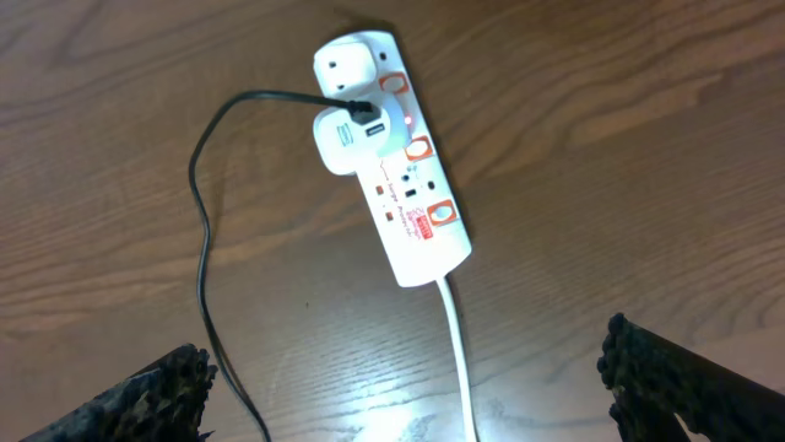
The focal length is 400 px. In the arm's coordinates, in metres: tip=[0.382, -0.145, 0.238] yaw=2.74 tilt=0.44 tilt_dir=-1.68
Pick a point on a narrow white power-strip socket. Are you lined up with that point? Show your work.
Narrow white power-strip socket: pixel (383, 147)
Where the gripper would land: (427, 260)
Error right in the image ≈ -0.031 m
Error up in the image ≈ 0.083 m
Image right, in the arm's axes = (cos(yaw), sin(yaw)) = (cos(2.74), sin(2.74)) = (-0.920, 0.391)
Image up, in the arm's axes = (-sin(yaw), cos(yaw)) = (-0.391, -0.920)
Move = error right × image right + error up × image up = -0.031 × (-0.920, 0.391) + 0.083 × (-0.391, -0.920) = (-0.004, -0.088) m
New position = tip + move = (0.382, -0.145) + (-0.004, -0.088) = (0.378, -0.233) m
Length of the move = √((-0.004)² + (-0.088)²) = 0.088 m
Lined up (within 0.02 m)? 0.088 ≥ 0.02, so no
